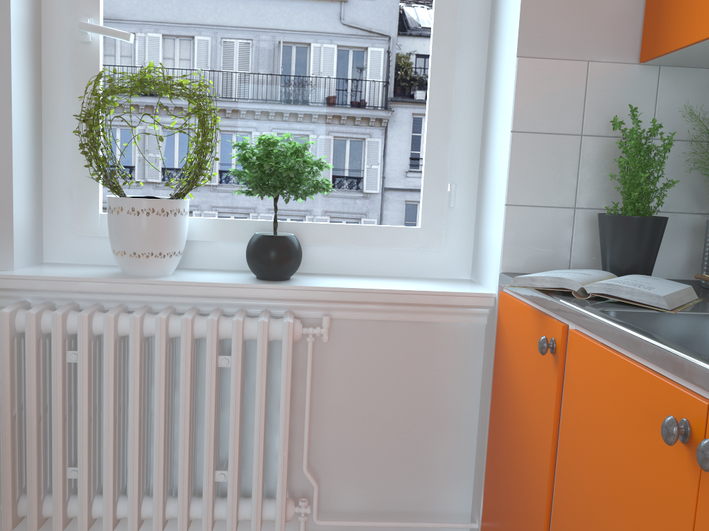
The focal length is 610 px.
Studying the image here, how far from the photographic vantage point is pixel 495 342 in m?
1.65

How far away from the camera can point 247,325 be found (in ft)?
5.18

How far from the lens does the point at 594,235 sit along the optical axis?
5.34ft

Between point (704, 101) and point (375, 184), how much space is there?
88 centimetres

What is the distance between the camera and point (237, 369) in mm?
1550

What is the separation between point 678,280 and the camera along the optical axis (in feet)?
5.36

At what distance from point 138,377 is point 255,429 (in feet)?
1.06

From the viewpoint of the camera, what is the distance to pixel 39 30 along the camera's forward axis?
1.69 metres

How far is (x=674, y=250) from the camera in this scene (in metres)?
1.65

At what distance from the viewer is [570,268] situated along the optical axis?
1636 mm

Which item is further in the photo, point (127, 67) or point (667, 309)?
point (127, 67)

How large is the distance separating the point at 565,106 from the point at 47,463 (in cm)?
165

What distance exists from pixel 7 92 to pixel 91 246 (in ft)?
1.55

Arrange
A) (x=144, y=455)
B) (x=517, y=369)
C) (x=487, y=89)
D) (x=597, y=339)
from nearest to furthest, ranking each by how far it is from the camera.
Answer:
1. (x=597, y=339)
2. (x=517, y=369)
3. (x=144, y=455)
4. (x=487, y=89)

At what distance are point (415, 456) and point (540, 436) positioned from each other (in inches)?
20.8

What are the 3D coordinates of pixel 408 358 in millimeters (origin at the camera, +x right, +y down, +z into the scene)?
(150, 259, 1722)

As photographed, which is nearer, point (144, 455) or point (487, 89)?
point (144, 455)

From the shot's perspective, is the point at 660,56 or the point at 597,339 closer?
the point at 597,339

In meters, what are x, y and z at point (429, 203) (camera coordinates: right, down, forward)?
(0.22, -0.18, 1.83)

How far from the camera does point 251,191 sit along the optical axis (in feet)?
5.48

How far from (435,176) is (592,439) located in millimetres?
944

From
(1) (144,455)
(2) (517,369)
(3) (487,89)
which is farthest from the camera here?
(3) (487,89)

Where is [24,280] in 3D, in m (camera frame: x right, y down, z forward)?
(-0.85, 0.04, 1.55)
